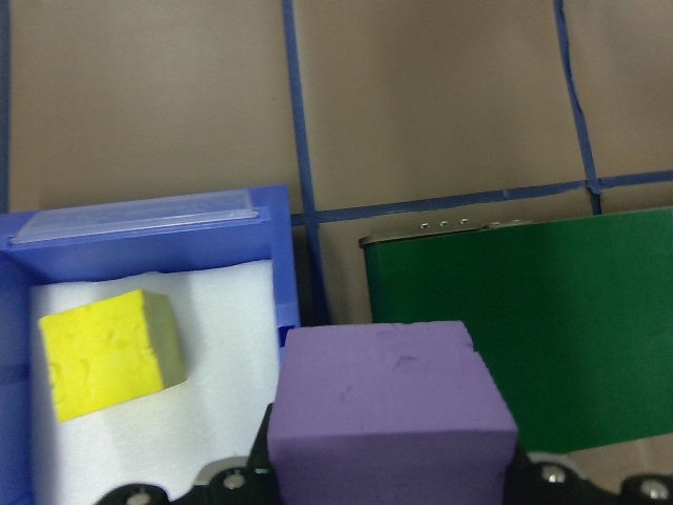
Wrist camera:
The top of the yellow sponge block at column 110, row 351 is 96mm above the tabletop.
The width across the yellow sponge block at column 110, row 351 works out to 77mm.
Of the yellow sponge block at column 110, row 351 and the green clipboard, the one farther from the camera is the green clipboard.
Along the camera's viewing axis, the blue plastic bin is 332mm out.
